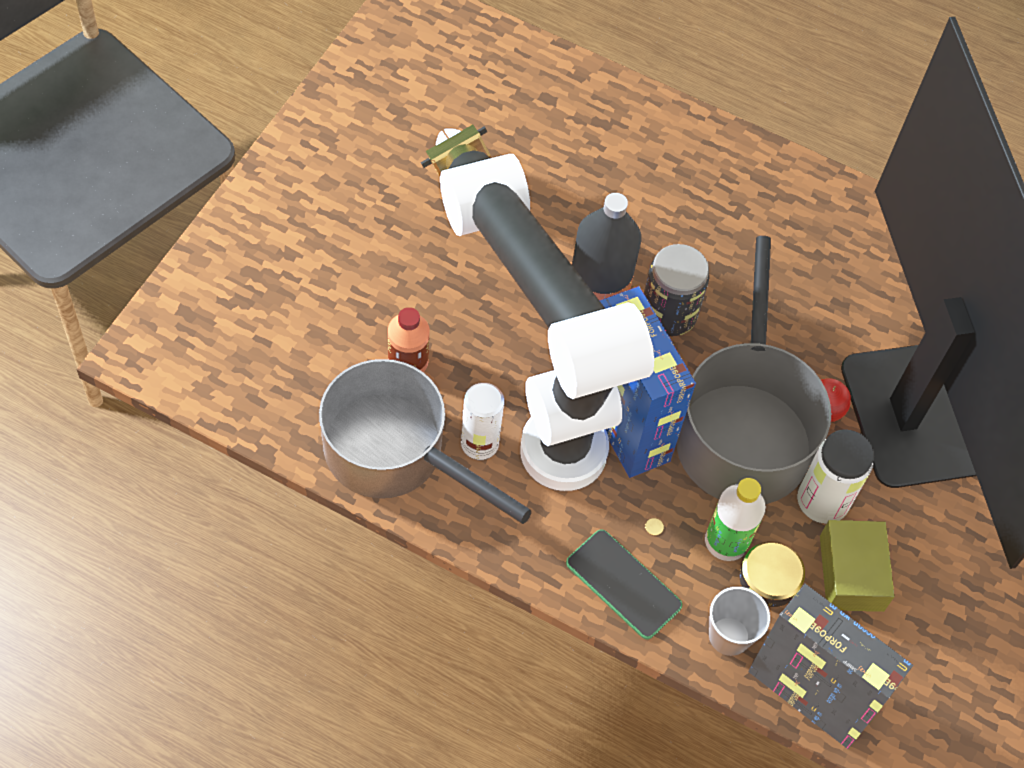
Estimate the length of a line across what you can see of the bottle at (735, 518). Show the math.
Physical span ≈ 5.9 cm
Endpoints: (715, 509), (756, 527)
Span in pixels = √((756 − 715)² + (527 − 509)²) = 45 px
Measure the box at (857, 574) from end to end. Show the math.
Physical span ≈ 12.1 cm
Endpoints: (852, 521), (861, 610)
Span in pixels = √((861 − 852)² + (610 − 521)²) = 89 px
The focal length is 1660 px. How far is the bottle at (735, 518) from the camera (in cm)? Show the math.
Depth = focal length × physical span ÷ span in pixels = 1660 × 5.9 ÷ 45 = 217.6 cm
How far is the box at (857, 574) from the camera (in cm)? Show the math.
Depth = focal length × physical span ÷ span in pixels = 1660 × 12.1 ÷ 89 = 225.7 cm
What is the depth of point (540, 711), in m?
2.999
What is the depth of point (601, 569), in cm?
224.9
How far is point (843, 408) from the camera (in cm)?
235.5
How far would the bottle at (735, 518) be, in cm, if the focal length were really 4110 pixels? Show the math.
Depth = focal length × physical span ÷ span in pixels = 4110 × 5.9 ÷ 45 = 538.9 cm
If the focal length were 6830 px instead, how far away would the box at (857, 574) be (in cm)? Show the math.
Depth = focal length × physical span ÷ span in pixels = 6830 × 12.1 ÷ 89 = 928.6 cm
